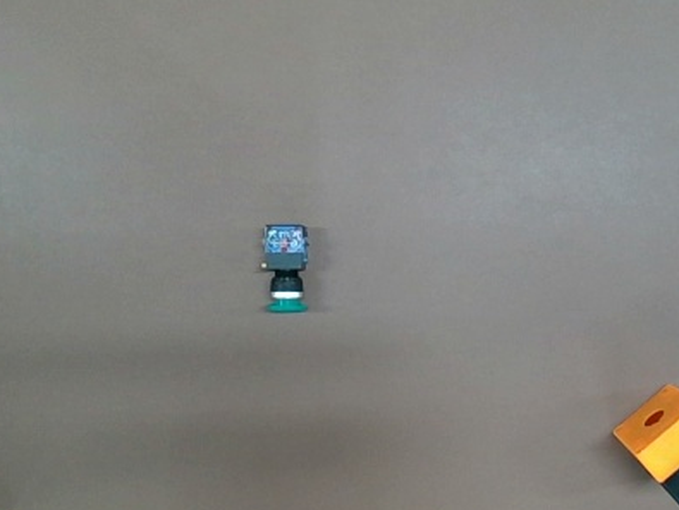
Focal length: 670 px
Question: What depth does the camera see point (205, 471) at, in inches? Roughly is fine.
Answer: 26 inches

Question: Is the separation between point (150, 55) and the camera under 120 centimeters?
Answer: yes

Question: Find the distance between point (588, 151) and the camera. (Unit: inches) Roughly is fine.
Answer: 23 inches

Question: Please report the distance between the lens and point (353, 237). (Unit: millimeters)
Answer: 627 millimeters

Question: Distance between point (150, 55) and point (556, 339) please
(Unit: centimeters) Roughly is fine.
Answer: 45 centimeters

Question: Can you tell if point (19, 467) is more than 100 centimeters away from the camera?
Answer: no

